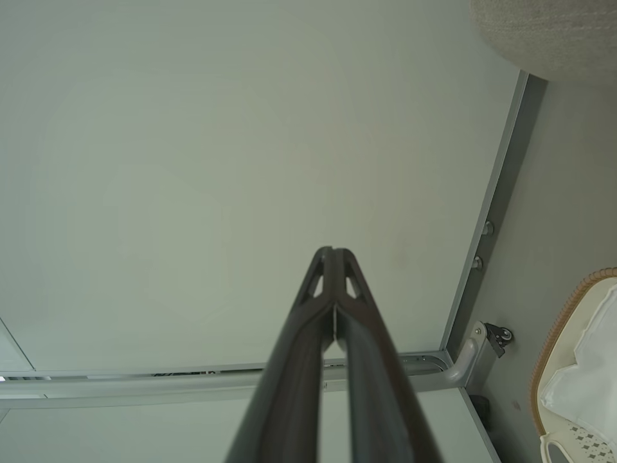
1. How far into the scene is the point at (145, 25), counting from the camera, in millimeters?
I'd say 508 millimeters.
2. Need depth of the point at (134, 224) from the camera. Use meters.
I'd say 0.674 meters.
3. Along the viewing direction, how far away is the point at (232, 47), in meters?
I'd say 0.530 meters.
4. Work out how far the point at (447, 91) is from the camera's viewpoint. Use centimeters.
57.1 centimeters, roughly.
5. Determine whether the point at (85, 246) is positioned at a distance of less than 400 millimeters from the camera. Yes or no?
no
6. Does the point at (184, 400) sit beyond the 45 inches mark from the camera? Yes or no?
no
